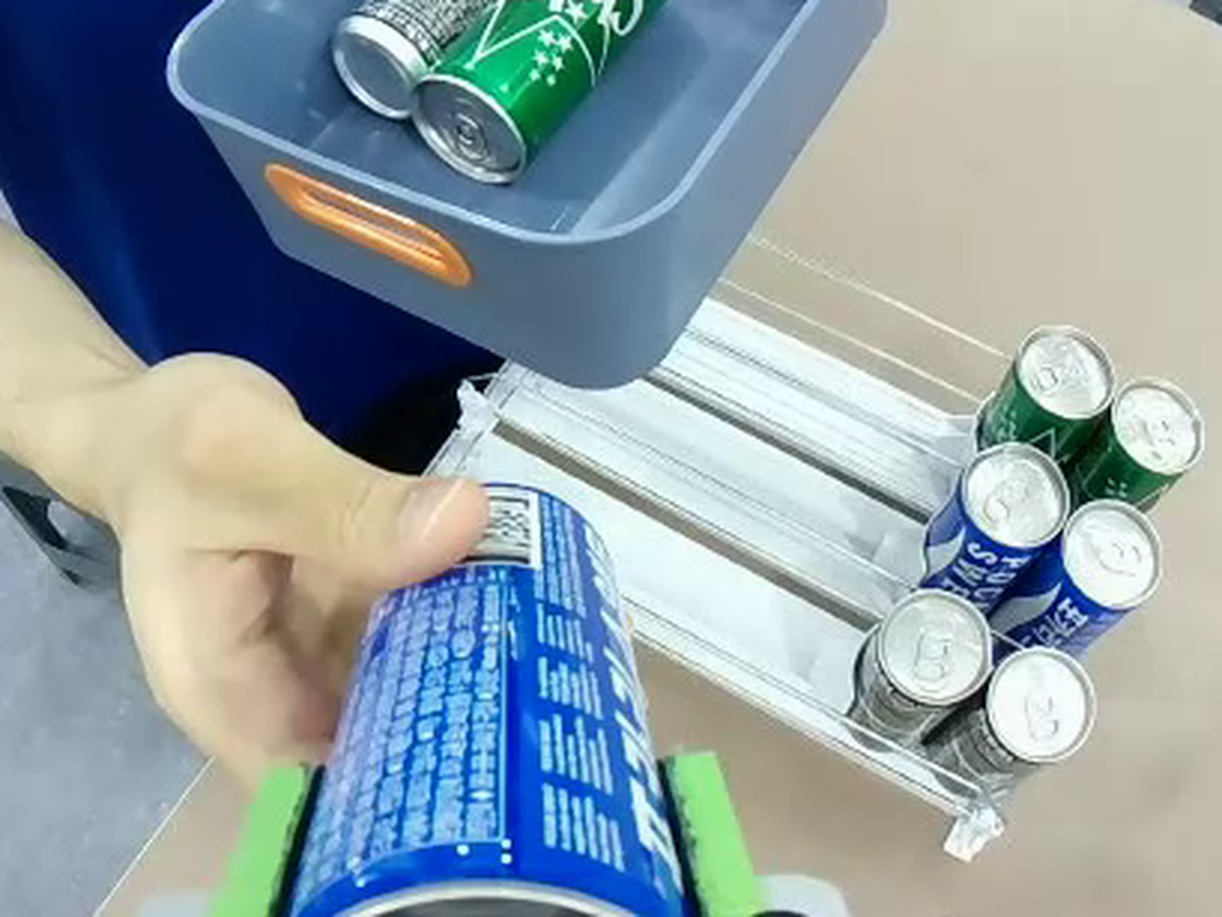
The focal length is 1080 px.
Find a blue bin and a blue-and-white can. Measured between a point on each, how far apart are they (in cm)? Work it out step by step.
Blue bin: pixel (790, 40), depth ≈ 32.4 cm
Blue-and-white can: pixel (473, 709), depth ≈ 13.2 cm
Offset in the image plane ≈ 19.9 cm
Depth offset = 32.4 − 13.2 = 19.2 cm
Total distance = √(offset in the image plane² + depth offset²) = √(19.9² + 19.2²) = 27.7 cm
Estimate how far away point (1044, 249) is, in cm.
65.8
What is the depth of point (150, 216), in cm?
51.8
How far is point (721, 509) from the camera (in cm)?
60.7
